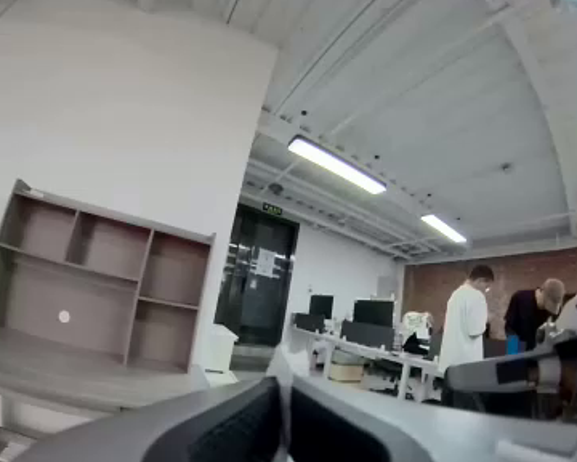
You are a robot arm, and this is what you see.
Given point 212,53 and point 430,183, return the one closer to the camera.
point 212,53

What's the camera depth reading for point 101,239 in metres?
around 0.86 metres

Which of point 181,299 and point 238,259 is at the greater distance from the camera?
point 238,259

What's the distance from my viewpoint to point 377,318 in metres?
around 2.53 metres

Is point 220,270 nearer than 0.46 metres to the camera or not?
no

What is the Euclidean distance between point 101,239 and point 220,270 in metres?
around 0.55 metres

